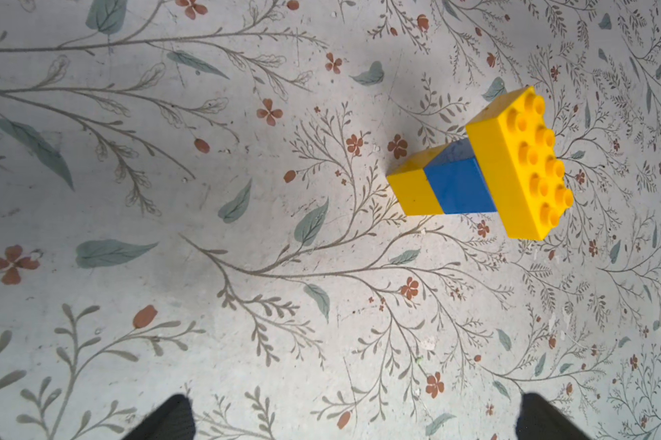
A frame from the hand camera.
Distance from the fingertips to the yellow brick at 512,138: twelve centimetres.
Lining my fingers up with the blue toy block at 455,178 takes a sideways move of six centimetres right.
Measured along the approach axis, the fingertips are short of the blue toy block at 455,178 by eleven centimetres.
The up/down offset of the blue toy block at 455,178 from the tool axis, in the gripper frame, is two centimetres up.
